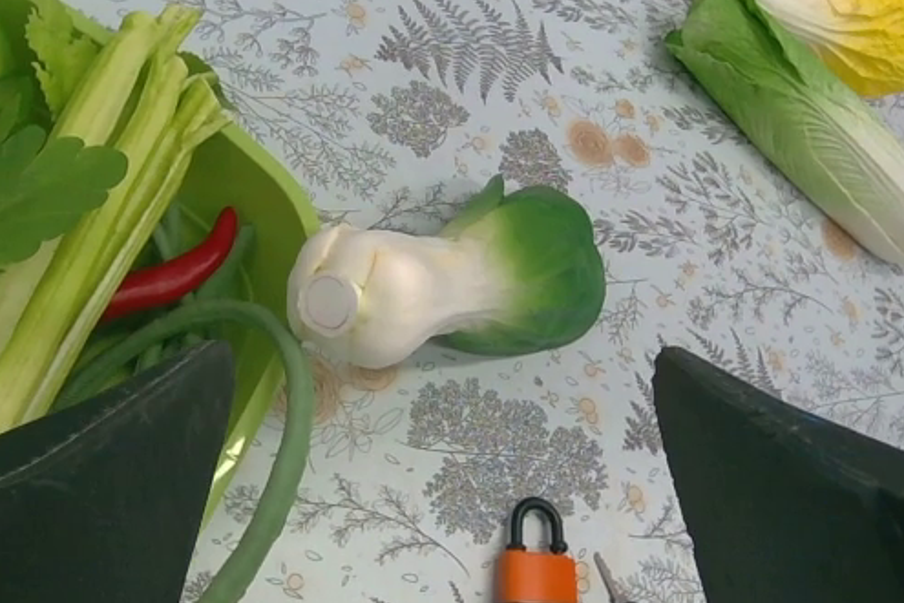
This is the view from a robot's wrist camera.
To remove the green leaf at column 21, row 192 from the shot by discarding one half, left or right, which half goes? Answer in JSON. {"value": "left"}
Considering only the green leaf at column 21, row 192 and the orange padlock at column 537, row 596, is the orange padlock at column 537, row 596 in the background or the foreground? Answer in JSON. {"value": "the background"}
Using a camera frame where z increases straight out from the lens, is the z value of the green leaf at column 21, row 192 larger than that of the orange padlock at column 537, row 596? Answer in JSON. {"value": "no"}
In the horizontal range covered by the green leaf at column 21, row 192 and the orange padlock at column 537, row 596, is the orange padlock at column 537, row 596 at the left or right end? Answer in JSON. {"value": "right"}
